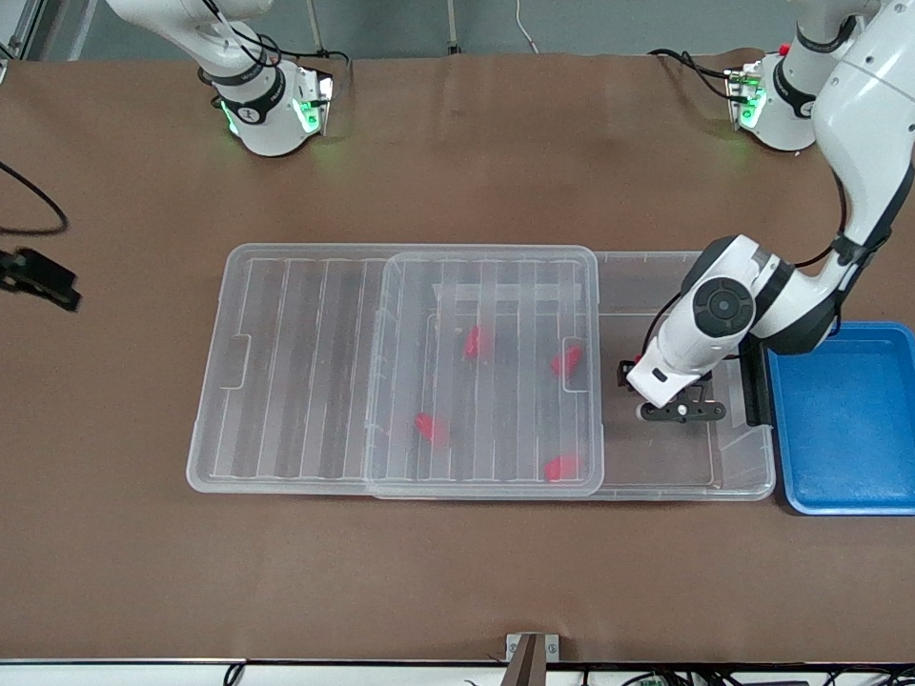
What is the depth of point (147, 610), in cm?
99.5
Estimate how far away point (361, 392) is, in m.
0.922
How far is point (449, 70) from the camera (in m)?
1.369
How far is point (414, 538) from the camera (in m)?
1.033
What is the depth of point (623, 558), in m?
1.013
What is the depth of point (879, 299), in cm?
117.2
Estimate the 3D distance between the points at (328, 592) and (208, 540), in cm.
22.1
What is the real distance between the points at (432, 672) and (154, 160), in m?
1.135
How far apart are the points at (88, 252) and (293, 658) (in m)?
0.869
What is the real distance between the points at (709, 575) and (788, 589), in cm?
12.4
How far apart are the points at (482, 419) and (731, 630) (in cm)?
51.1
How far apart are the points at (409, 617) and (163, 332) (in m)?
0.689
